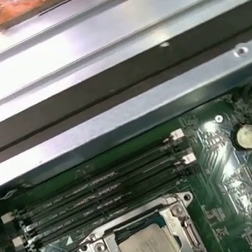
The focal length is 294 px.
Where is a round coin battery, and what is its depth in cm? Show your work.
Position in the image: (248, 135)
Edge pixels: (247, 124), (247, 150)
Span in the image = 150 - 124 = 26 px
True span ≈ 2.1 cm
Distance = focal length × true span / span in the image = 294 × 2.1 / 26 = 23.7 cm
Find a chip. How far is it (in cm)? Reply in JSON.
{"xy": [151, 248], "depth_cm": 23.1}
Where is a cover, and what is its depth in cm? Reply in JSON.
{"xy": [109, 251], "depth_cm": 23.3}
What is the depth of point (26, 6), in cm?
26.4
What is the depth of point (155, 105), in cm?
9.3
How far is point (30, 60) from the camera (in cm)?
27.2
